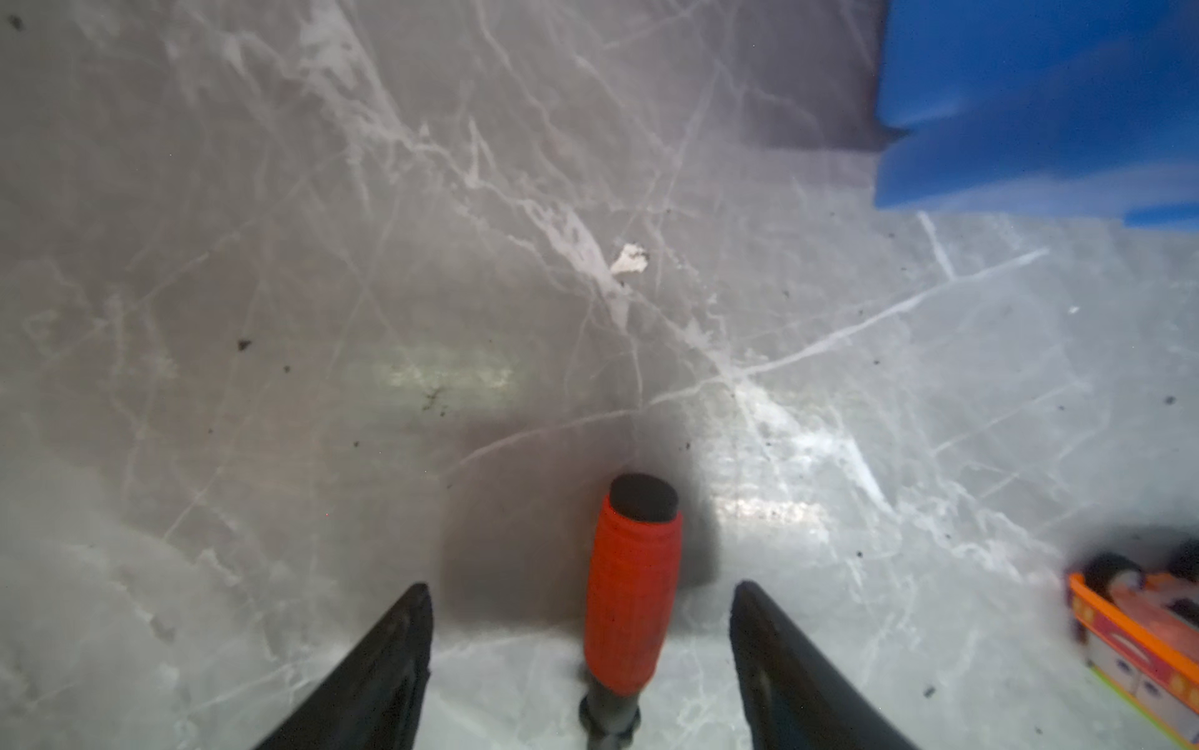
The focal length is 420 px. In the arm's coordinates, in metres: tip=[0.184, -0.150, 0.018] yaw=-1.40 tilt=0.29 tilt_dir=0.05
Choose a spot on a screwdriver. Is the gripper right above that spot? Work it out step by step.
Screwdriver: pixel (632, 597)
Spot straight below the gripper: (586, 611)
Gap right in the image ≈ 0.010 m
Gap up in the image ≈ 0.008 m
Image right, in the arm's axes = (cos(yaw), sin(yaw)) = (cos(-1.40), sin(-1.40)) = (0.170, -0.985)
Image up, in the arm's axes = (-sin(yaw), cos(yaw)) = (0.985, 0.170)
Move = gap right * image right + gap up * image up = 0.010 * (0.170, -0.985) + 0.008 * (0.985, 0.170) = (0.010, -0.008) m
New position = tip + move = (0.184, -0.150) + (0.010, -0.008) = (0.194, -0.158) m
Length of the move = sqrt(0.010^2 + (-0.008)^2) = 0.013 m
Lined up (within 0.02 m)? 0.013 < 0.02, so yes
